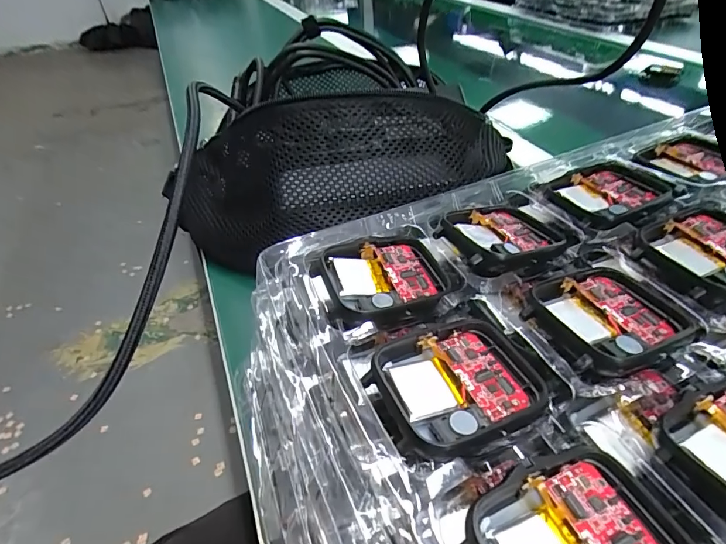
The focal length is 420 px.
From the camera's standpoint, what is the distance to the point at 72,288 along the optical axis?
1511 mm

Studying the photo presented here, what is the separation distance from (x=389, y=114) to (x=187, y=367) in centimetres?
96.8

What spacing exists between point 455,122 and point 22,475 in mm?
1079

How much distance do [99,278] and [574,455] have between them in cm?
162.5

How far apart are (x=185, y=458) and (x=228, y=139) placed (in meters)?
0.85

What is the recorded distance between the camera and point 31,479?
0.85 metres

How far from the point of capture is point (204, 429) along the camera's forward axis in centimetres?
96.0

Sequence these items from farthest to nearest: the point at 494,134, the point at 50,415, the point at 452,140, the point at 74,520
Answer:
the point at 50,415 → the point at 74,520 → the point at 494,134 → the point at 452,140

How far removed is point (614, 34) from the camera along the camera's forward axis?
0.79 meters

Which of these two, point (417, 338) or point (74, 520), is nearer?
point (417, 338)

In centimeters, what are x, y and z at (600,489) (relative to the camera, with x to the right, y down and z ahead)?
(5.6, 5.1, 9.9)

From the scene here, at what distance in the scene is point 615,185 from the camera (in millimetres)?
192

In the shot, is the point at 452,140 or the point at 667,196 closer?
the point at 667,196

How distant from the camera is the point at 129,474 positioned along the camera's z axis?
35.18 inches

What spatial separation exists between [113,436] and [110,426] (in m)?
0.03

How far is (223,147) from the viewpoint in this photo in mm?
321

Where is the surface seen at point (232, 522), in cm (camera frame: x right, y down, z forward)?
(-12.7, 24.4, 40.9)

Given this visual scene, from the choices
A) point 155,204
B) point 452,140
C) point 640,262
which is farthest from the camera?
point 155,204

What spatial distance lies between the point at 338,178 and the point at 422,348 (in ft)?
0.54

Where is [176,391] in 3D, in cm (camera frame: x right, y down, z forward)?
(-45.0, 28.9, 101.4)

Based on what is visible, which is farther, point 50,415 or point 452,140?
point 50,415

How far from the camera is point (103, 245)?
56.60 inches

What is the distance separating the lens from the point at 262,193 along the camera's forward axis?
0.931ft
